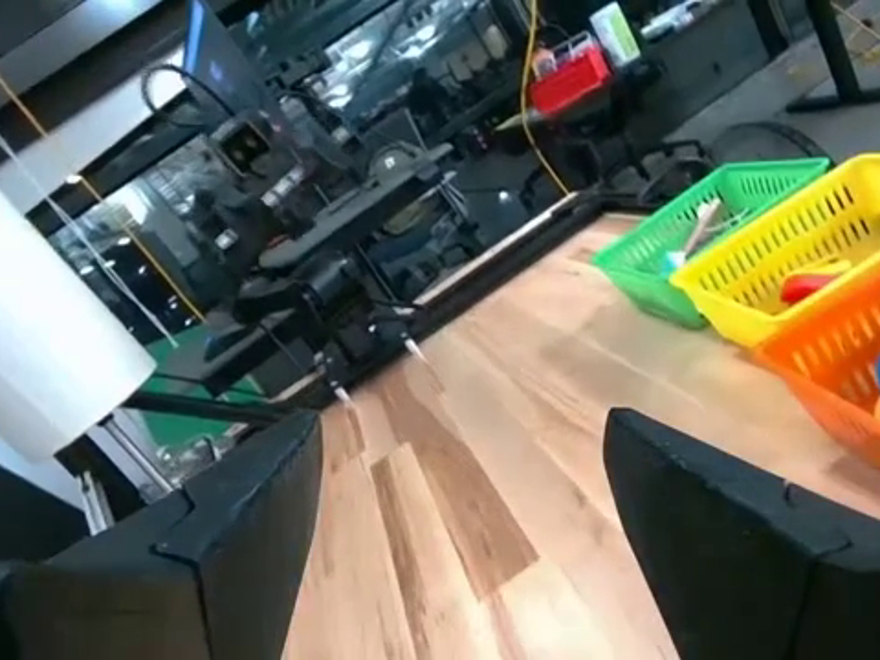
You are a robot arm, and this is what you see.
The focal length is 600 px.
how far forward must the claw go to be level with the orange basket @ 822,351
Something like 17.6cm.

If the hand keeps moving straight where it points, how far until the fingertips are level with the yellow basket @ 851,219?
30.8cm.

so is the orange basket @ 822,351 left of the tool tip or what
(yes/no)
No

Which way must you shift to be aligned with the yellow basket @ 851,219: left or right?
I'm going with right.

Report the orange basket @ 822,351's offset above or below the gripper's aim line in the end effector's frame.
You'd move 5.7cm down.

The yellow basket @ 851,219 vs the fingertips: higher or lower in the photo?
The yellow basket @ 851,219 is higher in the photo.

